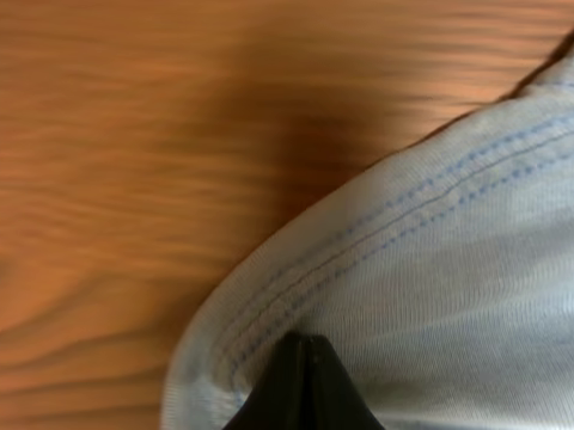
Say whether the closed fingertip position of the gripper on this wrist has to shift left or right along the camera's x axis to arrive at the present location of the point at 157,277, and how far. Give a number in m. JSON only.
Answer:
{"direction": "left", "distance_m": 0.038}

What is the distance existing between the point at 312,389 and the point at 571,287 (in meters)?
0.063

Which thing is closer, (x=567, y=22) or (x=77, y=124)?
(x=567, y=22)

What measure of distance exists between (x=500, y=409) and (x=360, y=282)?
0.150ft

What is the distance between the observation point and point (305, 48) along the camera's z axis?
0.090m

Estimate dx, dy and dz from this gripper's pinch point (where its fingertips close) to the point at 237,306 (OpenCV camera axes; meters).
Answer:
(-0.017, -0.011, 0.004)

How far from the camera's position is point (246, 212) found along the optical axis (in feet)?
0.317

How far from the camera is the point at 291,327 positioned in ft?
0.315

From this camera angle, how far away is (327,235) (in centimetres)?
9.3

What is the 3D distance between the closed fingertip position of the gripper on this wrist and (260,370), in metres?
0.013

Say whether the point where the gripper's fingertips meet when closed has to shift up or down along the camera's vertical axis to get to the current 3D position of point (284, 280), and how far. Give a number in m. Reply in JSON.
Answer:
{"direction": "up", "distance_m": 0.018}

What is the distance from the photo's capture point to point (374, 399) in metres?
0.095

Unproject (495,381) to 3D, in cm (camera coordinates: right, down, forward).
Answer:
(5.0, 4.0, 8.9)

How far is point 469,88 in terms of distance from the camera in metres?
0.084

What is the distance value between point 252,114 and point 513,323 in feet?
0.257

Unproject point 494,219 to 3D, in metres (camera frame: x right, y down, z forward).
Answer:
(0.047, 0.001, 0.086)

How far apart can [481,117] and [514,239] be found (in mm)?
29

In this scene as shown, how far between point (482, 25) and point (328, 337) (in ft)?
0.261

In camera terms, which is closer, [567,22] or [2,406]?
[567,22]

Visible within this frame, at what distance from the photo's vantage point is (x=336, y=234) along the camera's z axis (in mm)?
92

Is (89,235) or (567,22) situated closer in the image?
(567,22)

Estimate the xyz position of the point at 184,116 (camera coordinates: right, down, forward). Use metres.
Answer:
(-0.025, -0.024, 0.097)

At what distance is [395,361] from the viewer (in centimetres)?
9.3

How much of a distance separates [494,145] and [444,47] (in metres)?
0.024

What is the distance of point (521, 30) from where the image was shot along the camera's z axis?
3.17 inches
